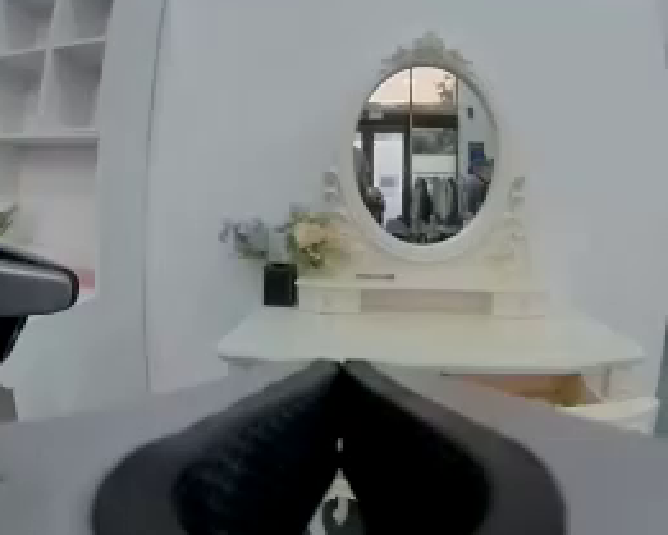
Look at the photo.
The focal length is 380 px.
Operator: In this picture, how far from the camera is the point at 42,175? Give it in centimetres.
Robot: 129.2 cm.
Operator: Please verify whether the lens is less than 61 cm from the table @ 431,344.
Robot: No.
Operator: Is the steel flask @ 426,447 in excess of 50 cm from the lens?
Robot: Not in frame.
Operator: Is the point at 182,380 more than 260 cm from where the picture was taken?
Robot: No.
